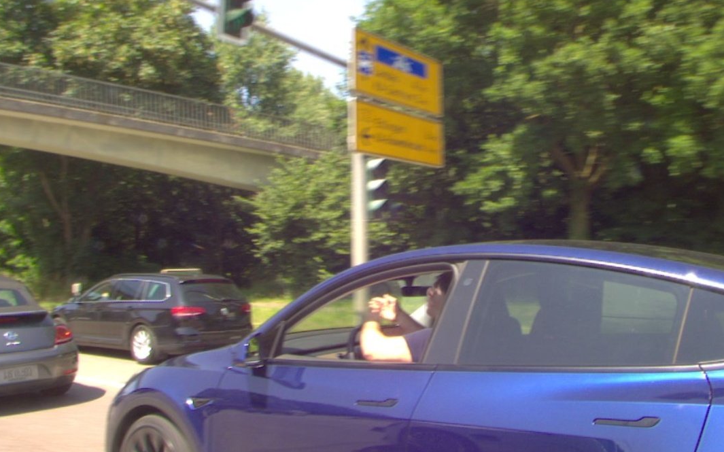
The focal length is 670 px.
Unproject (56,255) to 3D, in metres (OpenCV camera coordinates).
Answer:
(-12.55, 1.20, 27.89)

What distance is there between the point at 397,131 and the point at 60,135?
1242cm

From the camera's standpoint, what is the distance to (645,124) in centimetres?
1686

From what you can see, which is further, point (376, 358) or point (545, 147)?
point (545, 147)

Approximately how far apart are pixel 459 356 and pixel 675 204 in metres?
18.9

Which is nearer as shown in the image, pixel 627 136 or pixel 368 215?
pixel 368 215

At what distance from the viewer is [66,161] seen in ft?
89.6

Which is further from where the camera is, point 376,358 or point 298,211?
point 298,211

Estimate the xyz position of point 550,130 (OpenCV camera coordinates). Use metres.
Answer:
(5.00, -2.43, 17.71)

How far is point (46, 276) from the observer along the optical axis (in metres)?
29.0

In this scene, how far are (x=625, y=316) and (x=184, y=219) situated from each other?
3428cm

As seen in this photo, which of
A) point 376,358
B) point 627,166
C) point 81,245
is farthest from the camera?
point 81,245

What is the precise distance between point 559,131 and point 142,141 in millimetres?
13448

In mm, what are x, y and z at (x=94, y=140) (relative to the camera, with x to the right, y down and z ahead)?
(-8487, -2580, 21730)

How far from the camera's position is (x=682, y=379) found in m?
3.41

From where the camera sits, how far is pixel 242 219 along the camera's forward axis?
41776 mm

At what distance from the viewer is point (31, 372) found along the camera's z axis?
7.00 metres

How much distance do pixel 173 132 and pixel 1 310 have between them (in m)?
15.5

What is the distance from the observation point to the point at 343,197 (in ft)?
73.4

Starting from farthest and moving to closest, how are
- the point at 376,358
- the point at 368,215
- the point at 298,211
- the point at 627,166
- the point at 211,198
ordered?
the point at 211,198, the point at 298,211, the point at 627,166, the point at 368,215, the point at 376,358

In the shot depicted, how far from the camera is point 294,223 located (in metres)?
23.6

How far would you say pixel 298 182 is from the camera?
22640 mm

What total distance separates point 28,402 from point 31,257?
24.7m
